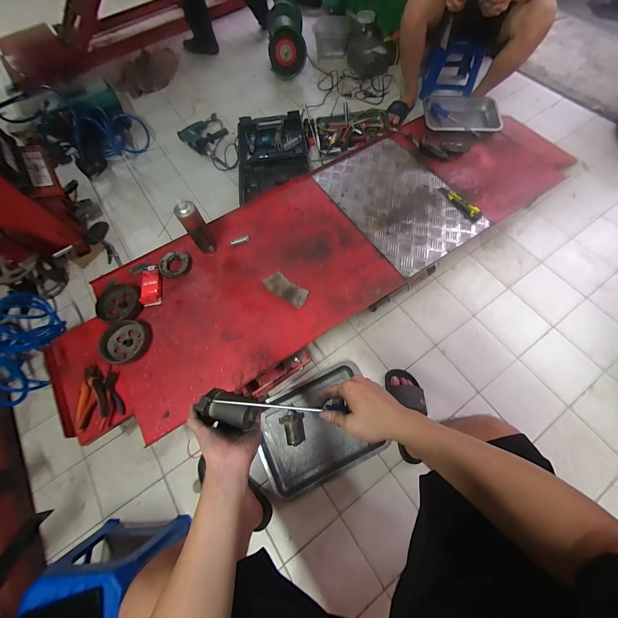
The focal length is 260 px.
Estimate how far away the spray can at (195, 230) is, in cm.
82.7
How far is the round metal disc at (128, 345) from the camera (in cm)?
78.6
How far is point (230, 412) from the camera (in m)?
0.43
